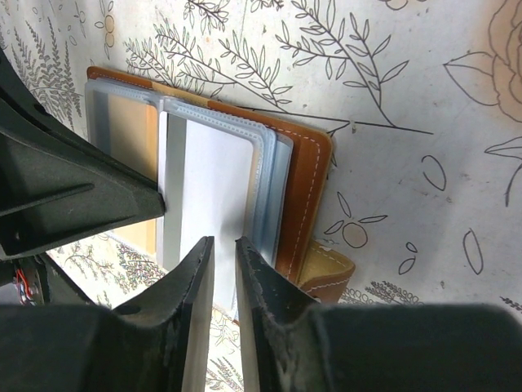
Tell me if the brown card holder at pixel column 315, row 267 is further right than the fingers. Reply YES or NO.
YES.
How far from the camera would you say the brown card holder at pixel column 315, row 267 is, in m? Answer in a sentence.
In camera coordinates, the brown card holder at pixel column 315, row 267 has a depth of 0.137 m.
